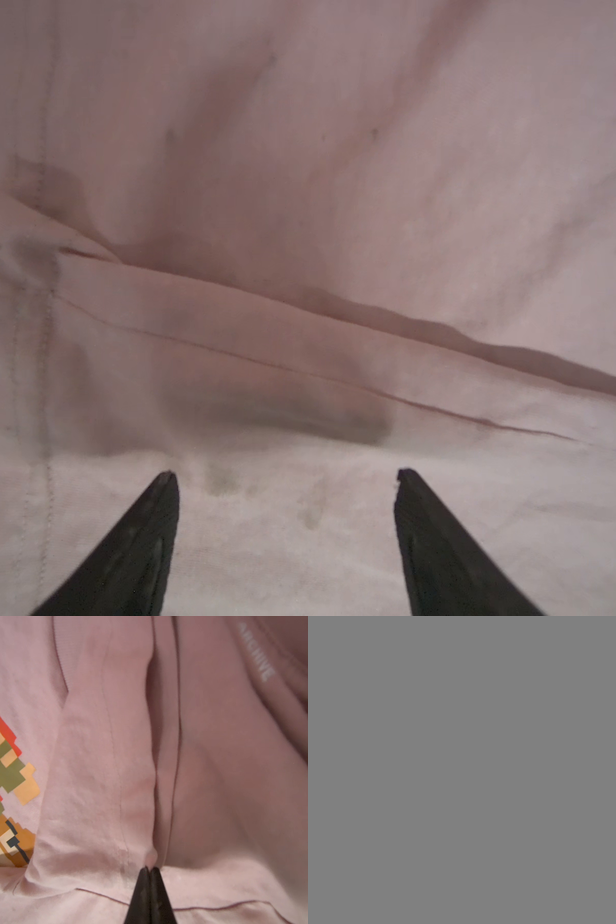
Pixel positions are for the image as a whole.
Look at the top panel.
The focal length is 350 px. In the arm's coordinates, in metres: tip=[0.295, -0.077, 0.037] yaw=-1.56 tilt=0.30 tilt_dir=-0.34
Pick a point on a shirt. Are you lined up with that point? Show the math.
Shirt: at (341, 159)
Going straight down, the gripper lands at: (279, 449)
Error right in the image ~ 0.020 m
Error up in the image ~ 0.086 m
Image right, in the arm's axes = (cos(yaw), sin(yaw)) = (cos(-1.56), sin(-1.56)) = (0.011, -1.000)
Image up, in the arm's axes = (-sin(yaw), cos(yaw)) = (1.000, 0.011)
Move = error right * image right + error up * image up = 0.020 * (0.011, -1.000) + 0.086 * (1.000, 0.011) = (0.086, -0.019) m
New position = tip + move = (0.295, -0.077) + (0.086, -0.019) = (0.381, -0.096) m
Length of the move = sqrt(0.086**2 + (-0.019)**2) = 0.088 m
Lined up (within 0.02 m)? 0.088 >= 0.02, so no
